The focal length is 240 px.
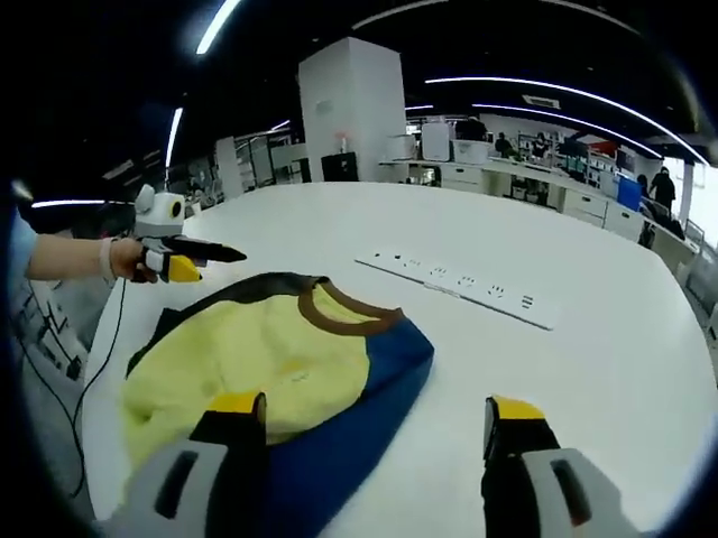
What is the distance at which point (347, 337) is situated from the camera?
0.725 ft

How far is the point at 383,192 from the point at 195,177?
5.623 metres

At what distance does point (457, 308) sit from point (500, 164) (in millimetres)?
2548

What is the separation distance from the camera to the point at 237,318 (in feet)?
0.789

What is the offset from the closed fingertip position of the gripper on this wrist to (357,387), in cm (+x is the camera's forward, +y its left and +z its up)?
(2.2, 2.0, -1.2)

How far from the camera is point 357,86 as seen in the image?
1984mm

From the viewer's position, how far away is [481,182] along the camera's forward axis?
1.750 m

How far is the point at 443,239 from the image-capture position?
1.314 ft

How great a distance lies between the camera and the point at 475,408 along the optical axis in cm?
15.1

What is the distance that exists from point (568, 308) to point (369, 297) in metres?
0.258

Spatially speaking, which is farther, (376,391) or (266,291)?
(266,291)

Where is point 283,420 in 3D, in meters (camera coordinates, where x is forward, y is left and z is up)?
(0.119, 0.053, -0.081)

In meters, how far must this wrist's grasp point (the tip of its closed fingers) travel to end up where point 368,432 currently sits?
0.042

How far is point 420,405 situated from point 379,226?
1.248ft

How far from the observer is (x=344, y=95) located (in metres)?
2.090

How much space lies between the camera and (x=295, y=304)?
0.901 feet

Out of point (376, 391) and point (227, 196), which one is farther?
point (227, 196)

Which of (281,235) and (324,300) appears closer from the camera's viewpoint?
(324,300)

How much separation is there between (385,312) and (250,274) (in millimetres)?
247

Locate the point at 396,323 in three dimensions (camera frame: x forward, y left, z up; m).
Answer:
(0.231, -0.026, -0.036)

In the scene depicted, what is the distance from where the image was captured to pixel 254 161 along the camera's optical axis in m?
4.553

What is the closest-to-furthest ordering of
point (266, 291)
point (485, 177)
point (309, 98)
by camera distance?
point (266, 291) → point (485, 177) → point (309, 98)

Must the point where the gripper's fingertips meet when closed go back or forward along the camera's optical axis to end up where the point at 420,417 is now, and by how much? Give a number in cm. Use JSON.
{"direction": "forward", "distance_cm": 2.6}

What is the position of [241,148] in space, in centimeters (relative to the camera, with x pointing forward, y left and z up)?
(437.8, 312.8, 337.1)

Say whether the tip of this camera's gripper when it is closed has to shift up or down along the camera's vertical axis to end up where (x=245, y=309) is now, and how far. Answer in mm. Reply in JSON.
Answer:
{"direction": "up", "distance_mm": 27}

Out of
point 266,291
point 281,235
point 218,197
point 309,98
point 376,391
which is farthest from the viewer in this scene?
point 218,197

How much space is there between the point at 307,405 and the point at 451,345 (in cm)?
13.9
